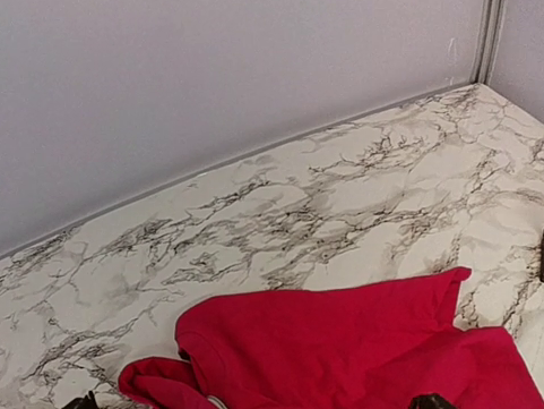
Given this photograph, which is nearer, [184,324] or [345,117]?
[184,324]

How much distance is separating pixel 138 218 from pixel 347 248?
27.9 centimetres

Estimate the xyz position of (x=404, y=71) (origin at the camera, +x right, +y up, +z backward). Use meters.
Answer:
(0.242, 0.242, -0.643)

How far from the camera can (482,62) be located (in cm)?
69.8

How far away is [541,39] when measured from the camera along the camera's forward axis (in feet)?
1.84

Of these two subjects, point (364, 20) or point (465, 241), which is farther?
point (364, 20)

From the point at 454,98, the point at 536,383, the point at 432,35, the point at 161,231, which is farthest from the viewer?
the point at 454,98

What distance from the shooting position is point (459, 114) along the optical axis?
24.26 inches

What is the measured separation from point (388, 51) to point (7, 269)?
2.272 feet

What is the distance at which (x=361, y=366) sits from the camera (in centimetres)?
32.5

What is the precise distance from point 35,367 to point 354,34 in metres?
0.63

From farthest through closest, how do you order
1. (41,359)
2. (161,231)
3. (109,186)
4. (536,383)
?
(109,186)
(161,231)
(41,359)
(536,383)

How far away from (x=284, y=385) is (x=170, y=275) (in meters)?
0.19

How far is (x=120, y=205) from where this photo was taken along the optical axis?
0.53 metres

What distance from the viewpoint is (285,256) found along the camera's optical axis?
43.3 centimetres

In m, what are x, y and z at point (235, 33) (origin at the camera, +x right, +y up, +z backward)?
(-0.046, 0.228, -0.475)

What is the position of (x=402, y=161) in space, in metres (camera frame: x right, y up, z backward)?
(0.190, 0.064, -0.535)

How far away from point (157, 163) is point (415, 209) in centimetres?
36.4

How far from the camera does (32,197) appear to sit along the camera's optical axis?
473 millimetres

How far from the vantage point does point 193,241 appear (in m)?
0.46

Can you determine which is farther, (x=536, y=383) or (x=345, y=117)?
(x=345, y=117)

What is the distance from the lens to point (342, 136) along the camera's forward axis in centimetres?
58.9

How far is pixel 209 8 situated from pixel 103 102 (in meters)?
0.18
